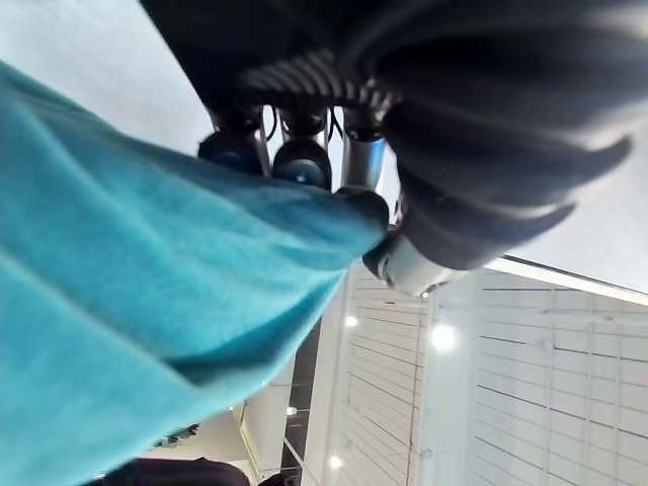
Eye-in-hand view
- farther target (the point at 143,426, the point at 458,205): the point at 143,426
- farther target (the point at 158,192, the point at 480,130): the point at 158,192
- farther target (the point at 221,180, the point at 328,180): the point at 328,180
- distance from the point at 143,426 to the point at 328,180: 3.7 in
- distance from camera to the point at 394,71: 1.9 in
